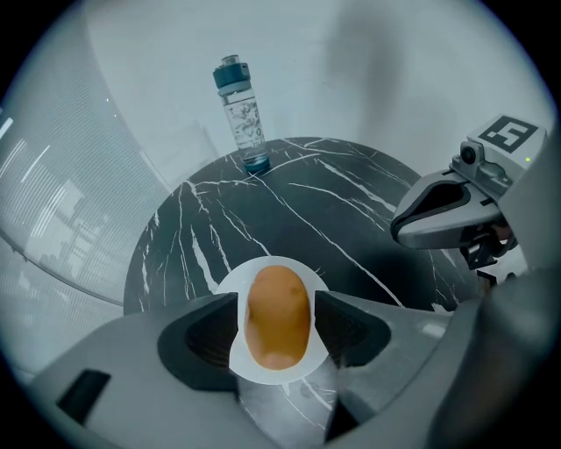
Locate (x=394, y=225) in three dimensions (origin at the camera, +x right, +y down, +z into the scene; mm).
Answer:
(107, 0, 102)

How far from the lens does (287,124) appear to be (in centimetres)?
49.6

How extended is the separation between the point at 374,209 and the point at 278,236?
7.06 inches

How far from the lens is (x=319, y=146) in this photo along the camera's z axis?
37.2 centimetres

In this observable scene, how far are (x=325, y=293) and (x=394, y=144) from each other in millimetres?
612

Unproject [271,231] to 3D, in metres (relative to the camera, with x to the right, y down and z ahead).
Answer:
(-0.015, 0.009, 0.211)

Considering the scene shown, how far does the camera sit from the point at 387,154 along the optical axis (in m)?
0.317

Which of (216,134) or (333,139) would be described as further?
(216,134)

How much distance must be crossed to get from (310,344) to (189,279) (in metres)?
0.194

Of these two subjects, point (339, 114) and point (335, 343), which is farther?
point (339, 114)

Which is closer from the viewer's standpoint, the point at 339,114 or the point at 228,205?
the point at 228,205

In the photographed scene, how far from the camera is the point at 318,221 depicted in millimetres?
210

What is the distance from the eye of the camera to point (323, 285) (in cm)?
14.3

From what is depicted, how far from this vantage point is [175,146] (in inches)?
22.18

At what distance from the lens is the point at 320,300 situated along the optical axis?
80mm

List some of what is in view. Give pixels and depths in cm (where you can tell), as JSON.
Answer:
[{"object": "bottle", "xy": [241, 115], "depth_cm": 21.7}, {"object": "food", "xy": [279, 318], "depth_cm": 7.9}, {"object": "white plate", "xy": [273, 378]}, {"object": "black marbled counter", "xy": [333, 203], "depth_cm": 22.9}]

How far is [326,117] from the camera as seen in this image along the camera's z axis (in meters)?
0.413

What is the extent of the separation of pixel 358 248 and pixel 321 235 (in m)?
0.059
